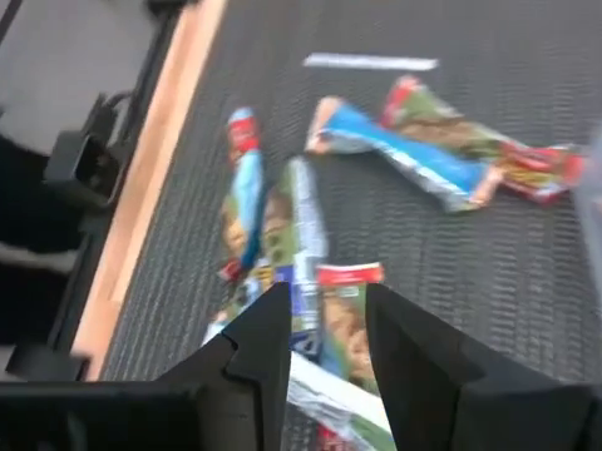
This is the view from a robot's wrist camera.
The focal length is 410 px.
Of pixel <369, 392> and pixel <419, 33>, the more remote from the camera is pixel <419, 33>.
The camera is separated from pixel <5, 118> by 156.0 centimetres.
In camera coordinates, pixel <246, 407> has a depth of 4.9 centimetres.
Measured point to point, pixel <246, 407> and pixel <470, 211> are 25.9 centimetres apart.
